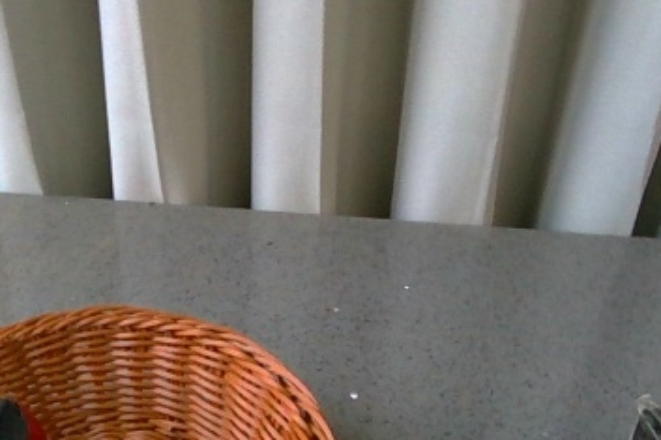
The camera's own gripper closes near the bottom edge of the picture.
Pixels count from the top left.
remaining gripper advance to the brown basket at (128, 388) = 10.3 in
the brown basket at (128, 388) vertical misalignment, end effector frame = 8.1 in down
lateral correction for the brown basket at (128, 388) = Left
